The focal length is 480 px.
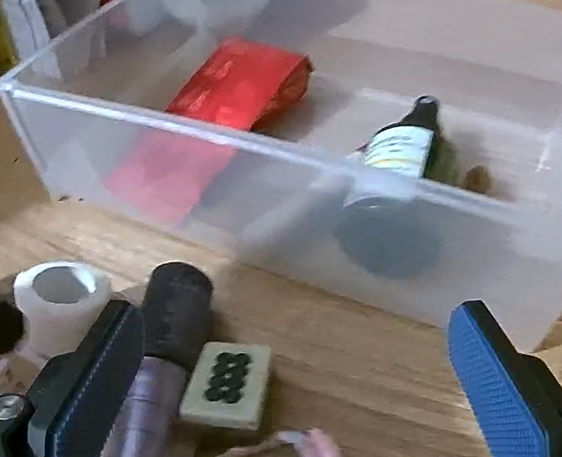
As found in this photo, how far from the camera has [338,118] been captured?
0.905 ft

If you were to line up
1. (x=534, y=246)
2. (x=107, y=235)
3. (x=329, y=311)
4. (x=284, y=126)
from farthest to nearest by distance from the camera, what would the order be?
(x=284, y=126), (x=107, y=235), (x=329, y=311), (x=534, y=246)

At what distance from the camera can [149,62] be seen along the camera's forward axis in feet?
0.912

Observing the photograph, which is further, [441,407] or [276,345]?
[276,345]

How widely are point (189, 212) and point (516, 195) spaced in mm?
158

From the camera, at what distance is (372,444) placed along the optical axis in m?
0.154

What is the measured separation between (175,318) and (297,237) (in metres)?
0.053

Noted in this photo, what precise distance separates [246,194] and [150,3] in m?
0.169

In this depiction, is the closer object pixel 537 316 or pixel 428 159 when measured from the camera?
pixel 537 316

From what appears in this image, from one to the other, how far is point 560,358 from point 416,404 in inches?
2.42

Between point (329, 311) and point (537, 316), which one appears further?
point (329, 311)

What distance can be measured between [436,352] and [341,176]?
0.084 m

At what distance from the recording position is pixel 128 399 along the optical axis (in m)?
0.143

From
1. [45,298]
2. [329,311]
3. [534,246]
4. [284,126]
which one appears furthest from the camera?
[284,126]

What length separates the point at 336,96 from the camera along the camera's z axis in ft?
0.953

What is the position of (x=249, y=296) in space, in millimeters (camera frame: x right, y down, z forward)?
(-13, 29, 203)

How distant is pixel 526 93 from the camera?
0.246m

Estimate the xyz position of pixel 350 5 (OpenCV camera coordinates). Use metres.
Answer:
(0.040, -0.128, 0.256)

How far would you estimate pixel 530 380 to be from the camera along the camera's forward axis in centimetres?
8.0

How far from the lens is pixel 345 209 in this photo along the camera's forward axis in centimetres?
15.2

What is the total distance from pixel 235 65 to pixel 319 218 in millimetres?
146

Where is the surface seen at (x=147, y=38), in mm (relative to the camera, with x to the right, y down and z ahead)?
(-82, -114, 271)

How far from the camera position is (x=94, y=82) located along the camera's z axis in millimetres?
245
